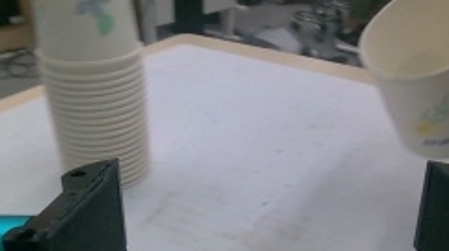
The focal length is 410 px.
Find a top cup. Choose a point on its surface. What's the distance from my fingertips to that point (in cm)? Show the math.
Where the fingertips would meet: at (269, 206), depth: about 11.4 cm
Top cup: at (84, 21), depth: about 24.9 cm
Ahead = object depth - fingertip depth = 24.9 - 11.4 = 13.5 cm
Right of the fingertips: about -10.3 cm
Down from the fingertips: about -10.6 cm
Distance = sqrt(ahead^2 + right^2 + down^2) = sqrt(13.5^2 + (-10.3)^2 + (-10.6)^2) = 20.0 cm
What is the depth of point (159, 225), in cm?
28.6
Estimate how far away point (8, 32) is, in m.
2.422
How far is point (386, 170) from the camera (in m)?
0.360
